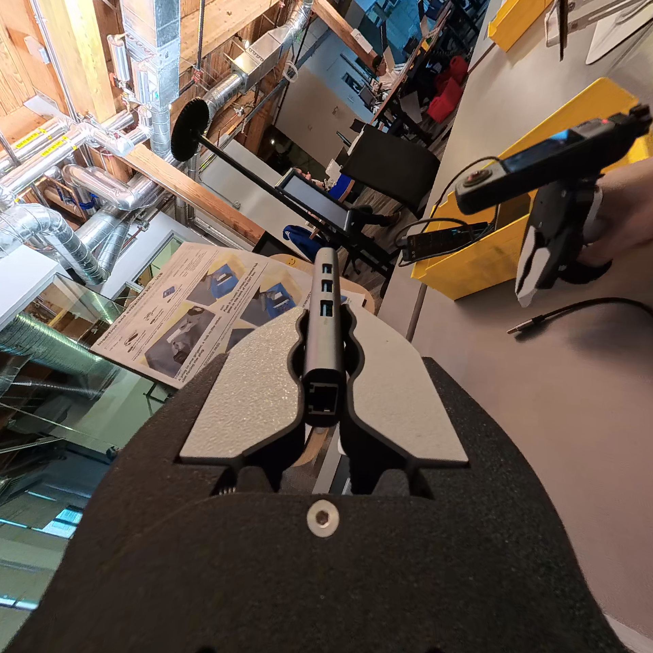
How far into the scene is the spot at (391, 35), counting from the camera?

470.4 cm

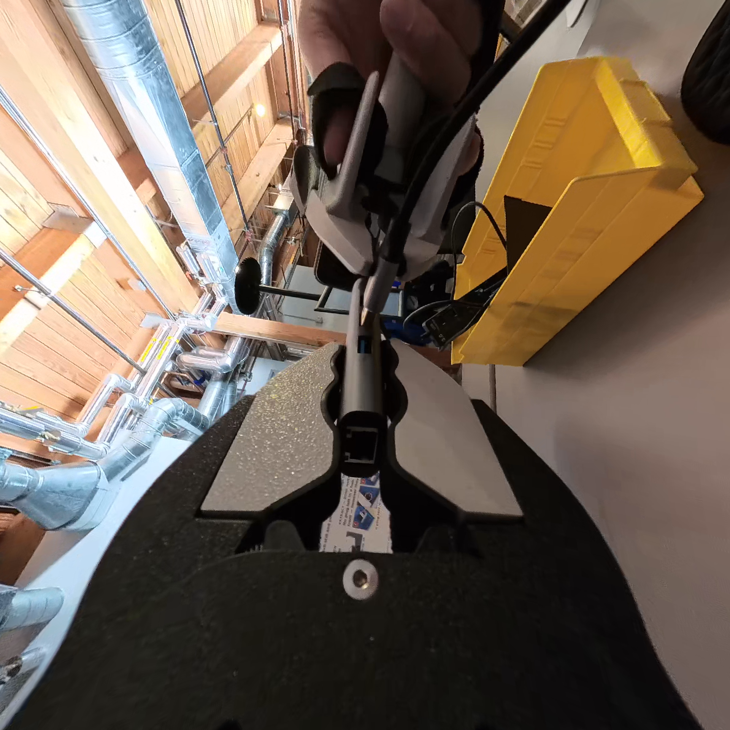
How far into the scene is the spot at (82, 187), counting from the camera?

205.2 cm

